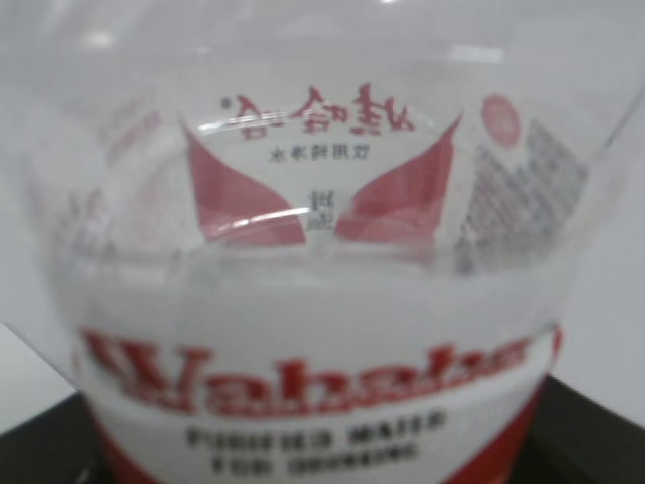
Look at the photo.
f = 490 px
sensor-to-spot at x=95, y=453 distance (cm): 6.1
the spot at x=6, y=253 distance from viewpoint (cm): 34.7
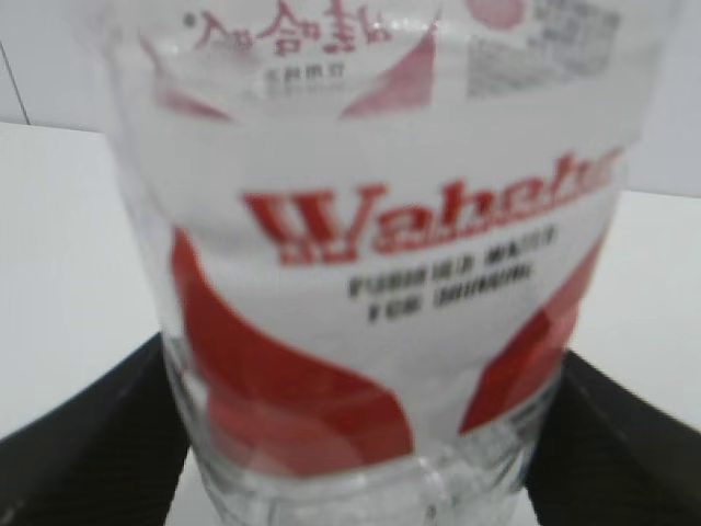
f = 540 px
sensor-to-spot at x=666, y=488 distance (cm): 6.2
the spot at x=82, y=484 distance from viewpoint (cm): 7.1
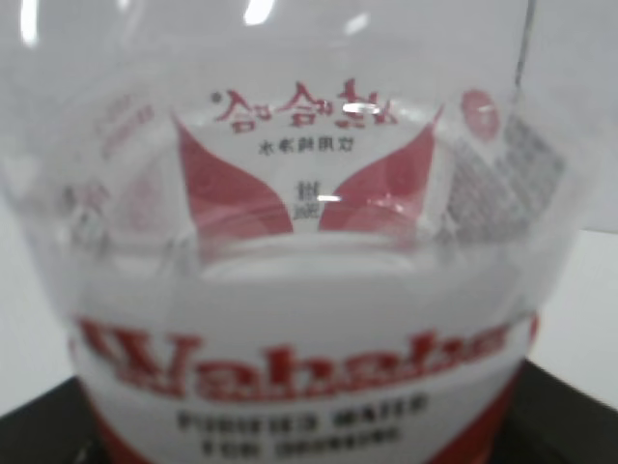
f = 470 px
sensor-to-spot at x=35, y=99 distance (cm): 33.7
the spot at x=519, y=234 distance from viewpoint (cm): 28.9
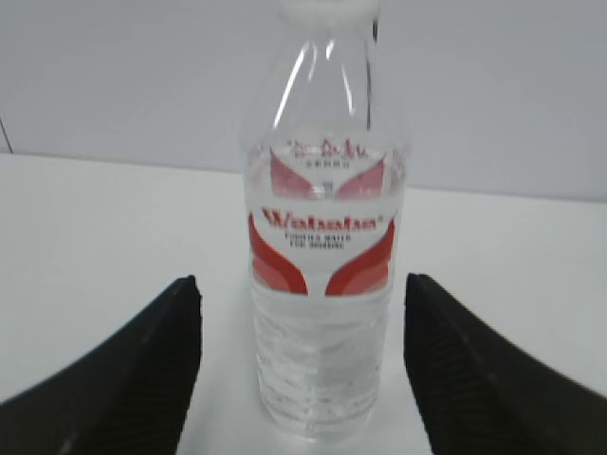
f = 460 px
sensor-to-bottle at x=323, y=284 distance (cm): 17.6
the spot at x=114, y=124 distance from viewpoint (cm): 48.0
